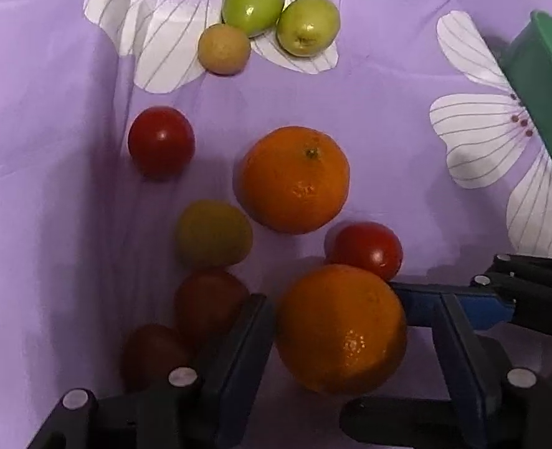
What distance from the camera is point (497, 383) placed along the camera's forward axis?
6.5 cm

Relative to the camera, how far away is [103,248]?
0.386ft

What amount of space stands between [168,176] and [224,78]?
6.7 cm

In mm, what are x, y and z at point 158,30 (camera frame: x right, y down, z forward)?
(-66, -99, 176)

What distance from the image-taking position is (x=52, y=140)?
0.371ft

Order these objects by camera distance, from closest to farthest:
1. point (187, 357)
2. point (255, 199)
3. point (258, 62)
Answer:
1. point (187, 357)
2. point (255, 199)
3. point (258, 62)

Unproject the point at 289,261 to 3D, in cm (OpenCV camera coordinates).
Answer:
(0.5, 1.5, 15.8)

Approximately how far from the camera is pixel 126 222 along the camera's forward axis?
0.136 metres

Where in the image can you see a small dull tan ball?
(225, 49)

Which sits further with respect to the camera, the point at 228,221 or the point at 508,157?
the point at 508,157

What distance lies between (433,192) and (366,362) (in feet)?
0.437

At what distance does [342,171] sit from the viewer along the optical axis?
14.4 centimetres

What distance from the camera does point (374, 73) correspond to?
0.746 ft

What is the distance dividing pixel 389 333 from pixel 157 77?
5.87 inches

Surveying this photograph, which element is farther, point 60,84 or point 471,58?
point 471,58

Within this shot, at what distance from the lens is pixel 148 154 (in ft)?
0.446

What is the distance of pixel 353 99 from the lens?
0.211 metres

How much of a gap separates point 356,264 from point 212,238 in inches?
2.25
